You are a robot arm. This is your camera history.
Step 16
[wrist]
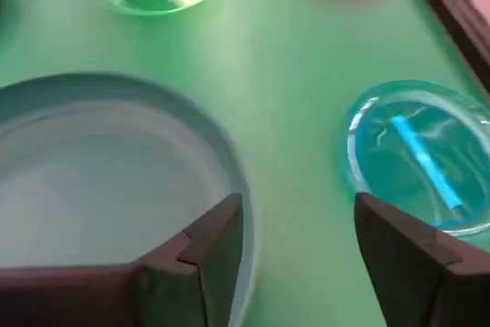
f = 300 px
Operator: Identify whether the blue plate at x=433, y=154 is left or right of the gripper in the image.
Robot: right
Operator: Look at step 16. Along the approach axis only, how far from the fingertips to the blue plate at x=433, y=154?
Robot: roughly 5.7 inches
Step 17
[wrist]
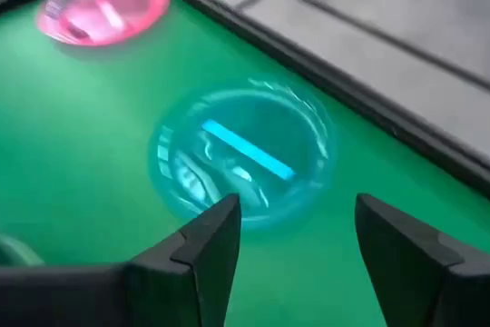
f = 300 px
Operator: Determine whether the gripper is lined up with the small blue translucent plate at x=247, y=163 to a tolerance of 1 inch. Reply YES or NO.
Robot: NO
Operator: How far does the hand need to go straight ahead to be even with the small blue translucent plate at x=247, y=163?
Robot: roughly 5.6 inches
